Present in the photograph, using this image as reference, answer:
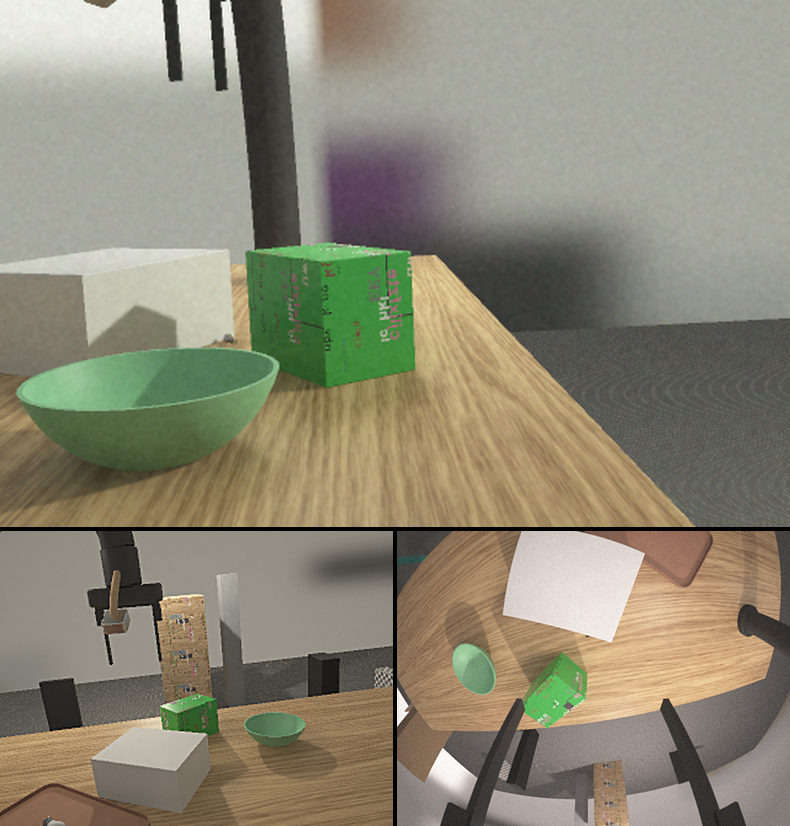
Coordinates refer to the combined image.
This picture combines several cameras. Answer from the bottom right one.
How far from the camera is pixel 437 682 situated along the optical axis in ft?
1.218

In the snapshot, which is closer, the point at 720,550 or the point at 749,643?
the point at 720,550

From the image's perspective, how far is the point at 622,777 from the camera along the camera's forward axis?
2000mm

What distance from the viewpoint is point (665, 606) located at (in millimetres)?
277

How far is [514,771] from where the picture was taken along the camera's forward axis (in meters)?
1.263

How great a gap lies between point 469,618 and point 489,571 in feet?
0.396

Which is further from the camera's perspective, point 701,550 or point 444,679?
point 444,679

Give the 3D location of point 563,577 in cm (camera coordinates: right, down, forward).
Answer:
(-4.0, -13.7, 18.4)

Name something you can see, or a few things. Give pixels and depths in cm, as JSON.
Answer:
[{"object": "bowl", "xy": [474, 669], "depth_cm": 34.3}, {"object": "box", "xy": [571, 581], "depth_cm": 18.7}]

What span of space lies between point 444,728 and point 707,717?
107.92 inches

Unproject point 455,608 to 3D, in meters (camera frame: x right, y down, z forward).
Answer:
(-0.337, -0.171, 0.257)

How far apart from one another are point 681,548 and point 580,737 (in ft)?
6.625

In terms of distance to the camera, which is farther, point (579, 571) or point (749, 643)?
point (749, 643)

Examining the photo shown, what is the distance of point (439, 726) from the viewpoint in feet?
1.680

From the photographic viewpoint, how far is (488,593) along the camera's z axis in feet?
0.828

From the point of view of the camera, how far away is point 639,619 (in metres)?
0.294

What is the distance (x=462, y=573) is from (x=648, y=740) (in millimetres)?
2347

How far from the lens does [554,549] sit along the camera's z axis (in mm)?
160
